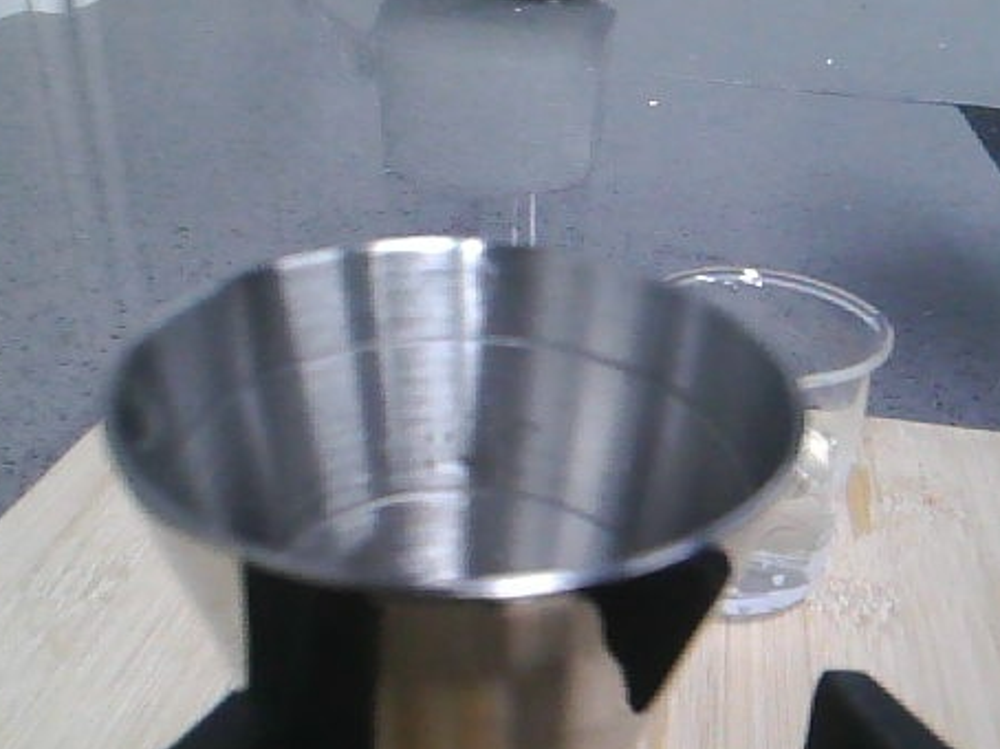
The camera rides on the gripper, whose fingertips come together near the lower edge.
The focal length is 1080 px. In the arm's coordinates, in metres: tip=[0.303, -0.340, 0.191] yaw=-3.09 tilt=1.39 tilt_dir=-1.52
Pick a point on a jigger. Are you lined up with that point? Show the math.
Jigger: pixel (450, 476)
Where the gripper would land, going straight down: (563, 740)
Gap right in the picture ~ -0.011 m
Gap up in the picture ~ 0.000 m
Picture right, in the arm's axes = (cos(yaw), sin(yaw)) = (cos(-3.09), sin(-3.09)) = (-0.999, -0.052)
Picture up, in the arm's axes = (-sin(yaw), cos(yaw)) = (0.052, -0.999)
Move = gap right * picture right + gap up * picture up = -0.011 * (-0.999, -0.052) + 0.000 * (0.052, -0.999) = (0.011, 0.001) m
Goal = tip + move = (0.303, -0.340) + (0.011, 0.001) = (0.314, -0.339) m
Length of the move = sqrt(0.011**2 + 0.001**2) = 0.011 m
Lined up (within 0.02 m)? 0.011 < 0.02, so yes
